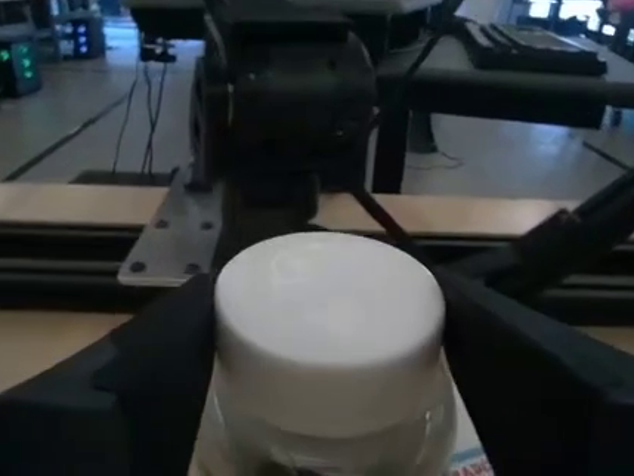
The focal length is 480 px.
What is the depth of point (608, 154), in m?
3.001
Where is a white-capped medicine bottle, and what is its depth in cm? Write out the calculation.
Pixel: (328, 331)
Edges: (216, 354), (441, 354)
Size in pixels = 441 - 216 = 225 px
Actual size: about 4.3 cm
Distance from the camera = focal length * actual size / size in pixels = 480 * 4.3 / 225 = 9.2 cm
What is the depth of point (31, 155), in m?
2.791
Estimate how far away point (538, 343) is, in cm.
7.1
